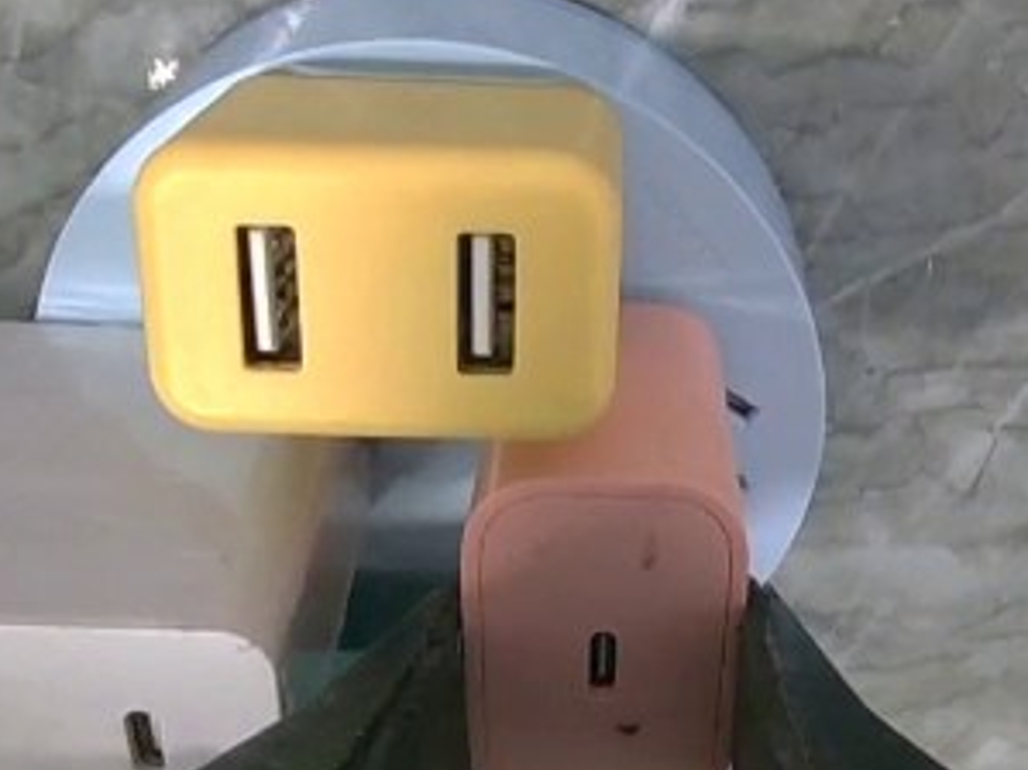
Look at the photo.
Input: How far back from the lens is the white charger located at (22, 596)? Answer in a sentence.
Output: From the lens, the white charger located at (22, 596) is about 12.0 cm away.
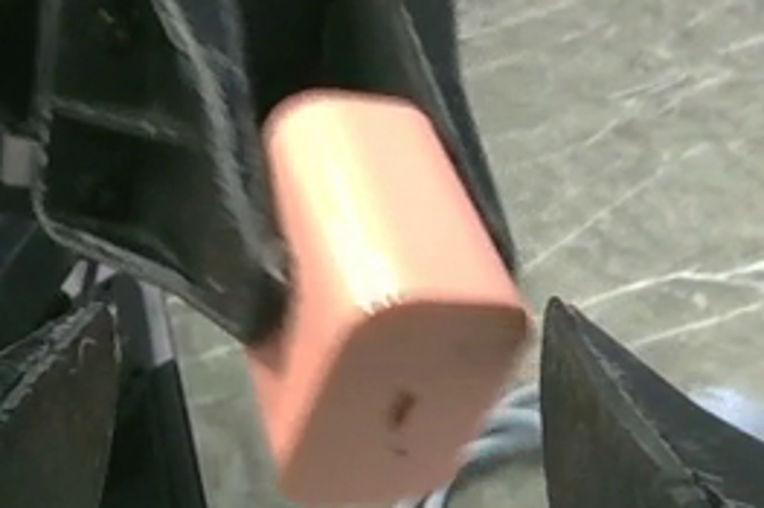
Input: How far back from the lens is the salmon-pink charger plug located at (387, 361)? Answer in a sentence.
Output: From the lens, the salmon-pink charger plug located at (387, 361) is about 14.4 cm away.
